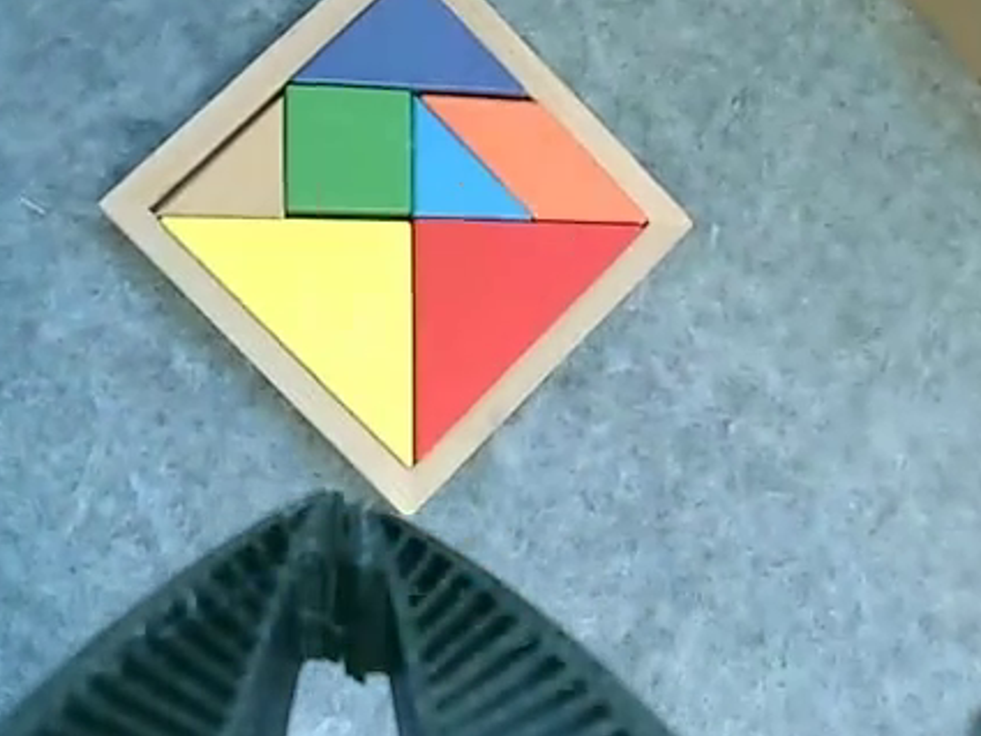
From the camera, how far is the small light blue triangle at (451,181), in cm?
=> About 29.5 centimetres.
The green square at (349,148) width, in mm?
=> It's about 35 millimetres across.
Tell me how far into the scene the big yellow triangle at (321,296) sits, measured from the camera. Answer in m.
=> Looks like 0.287 metres.
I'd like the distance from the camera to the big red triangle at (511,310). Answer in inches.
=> I'd estimate 11.7 inches.
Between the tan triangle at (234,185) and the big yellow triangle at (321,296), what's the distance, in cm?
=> ~4.0 centimetres
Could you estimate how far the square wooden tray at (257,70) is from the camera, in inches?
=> Somewhere near 11.4 inches.
